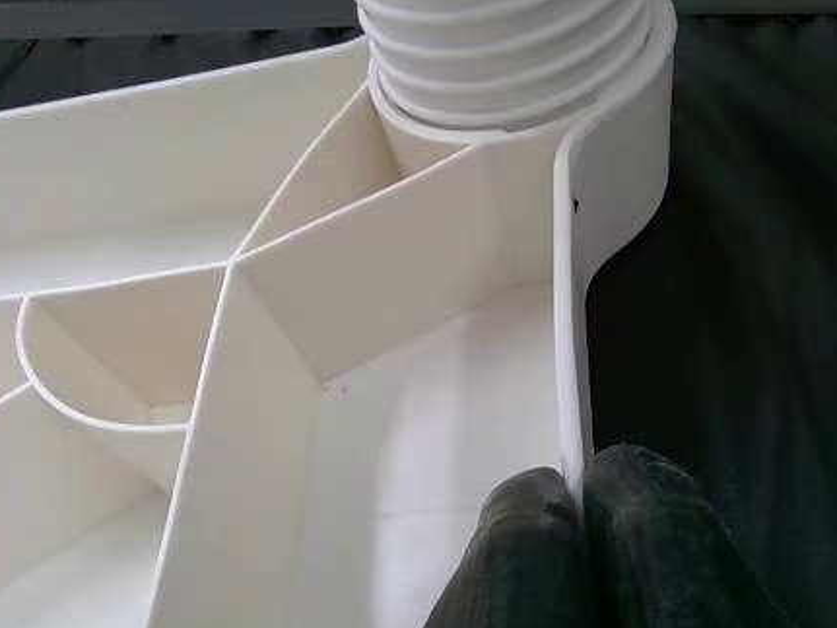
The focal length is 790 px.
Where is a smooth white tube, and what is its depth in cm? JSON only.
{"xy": [482, 47], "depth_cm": 13.3}
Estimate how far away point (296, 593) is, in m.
0.148
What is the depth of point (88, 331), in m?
0.168
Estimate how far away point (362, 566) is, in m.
0.150
